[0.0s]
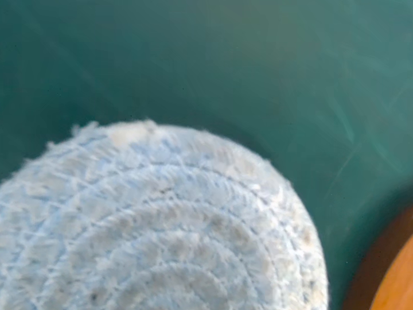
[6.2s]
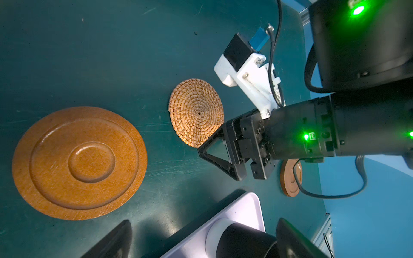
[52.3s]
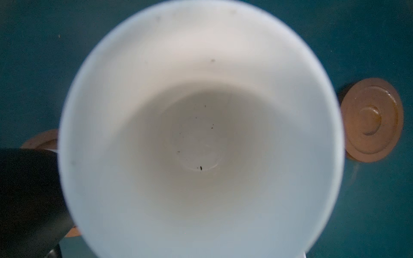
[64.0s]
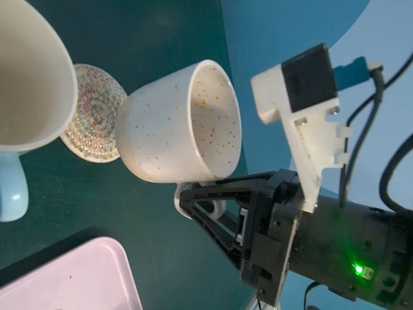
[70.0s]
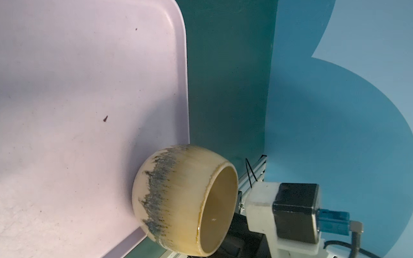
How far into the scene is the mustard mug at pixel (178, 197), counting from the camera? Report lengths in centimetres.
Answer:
17.3
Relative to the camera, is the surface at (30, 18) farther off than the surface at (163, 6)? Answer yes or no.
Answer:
no
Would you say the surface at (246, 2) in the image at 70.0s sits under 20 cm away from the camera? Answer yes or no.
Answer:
no
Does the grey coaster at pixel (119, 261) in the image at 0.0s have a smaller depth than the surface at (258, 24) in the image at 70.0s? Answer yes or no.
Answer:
yes
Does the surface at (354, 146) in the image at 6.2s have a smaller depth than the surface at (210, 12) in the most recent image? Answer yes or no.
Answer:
yes
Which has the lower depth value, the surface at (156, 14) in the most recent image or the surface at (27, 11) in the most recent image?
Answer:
surface at (27, 11) in the most recent image
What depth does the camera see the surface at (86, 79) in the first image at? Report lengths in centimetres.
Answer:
9.5
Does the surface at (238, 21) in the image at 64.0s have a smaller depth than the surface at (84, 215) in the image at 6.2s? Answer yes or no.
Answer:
no
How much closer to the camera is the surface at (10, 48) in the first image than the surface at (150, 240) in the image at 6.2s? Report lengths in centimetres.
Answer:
10.2
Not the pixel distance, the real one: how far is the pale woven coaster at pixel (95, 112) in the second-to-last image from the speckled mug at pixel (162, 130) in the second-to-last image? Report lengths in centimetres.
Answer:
13.0
